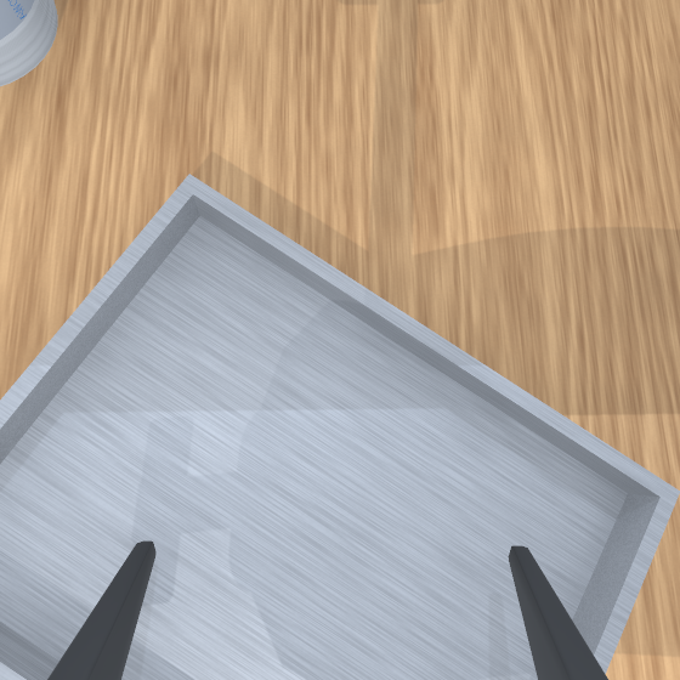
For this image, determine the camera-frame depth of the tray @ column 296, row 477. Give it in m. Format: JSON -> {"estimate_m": 0.147}
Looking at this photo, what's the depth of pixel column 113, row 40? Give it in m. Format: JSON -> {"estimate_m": 0.174}
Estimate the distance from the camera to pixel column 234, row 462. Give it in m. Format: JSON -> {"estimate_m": 0.146}
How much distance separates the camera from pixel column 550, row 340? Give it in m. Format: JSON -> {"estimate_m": 0.169}
